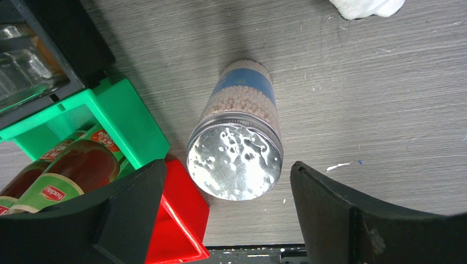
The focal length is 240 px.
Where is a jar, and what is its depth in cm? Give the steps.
Location: (235, 152)
Edge pixels: (193, 130), (279, 130)
Span in the image = 279 - 193 = 86 px
Actual span ≈ 5.0 cm
Distance = focal length * actual span / span in the image = 240 * 5.0 / 86 = 14.0 cm
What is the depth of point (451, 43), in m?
0.226
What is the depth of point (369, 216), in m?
0.065
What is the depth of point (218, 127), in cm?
12.7
